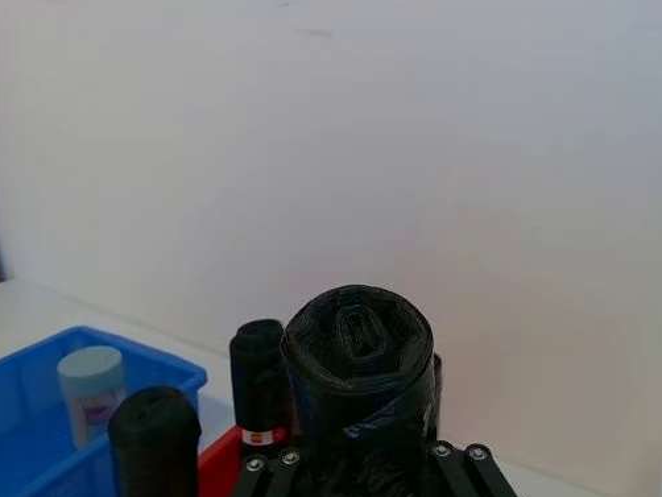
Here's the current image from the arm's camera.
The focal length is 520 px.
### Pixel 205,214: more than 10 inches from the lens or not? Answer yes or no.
Yes.

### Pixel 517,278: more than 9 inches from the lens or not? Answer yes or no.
Yes.

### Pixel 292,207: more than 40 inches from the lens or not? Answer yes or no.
No.

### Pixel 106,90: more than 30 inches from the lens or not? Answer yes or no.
No.

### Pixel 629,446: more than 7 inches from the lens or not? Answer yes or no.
Yes.

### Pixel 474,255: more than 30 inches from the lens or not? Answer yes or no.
No.

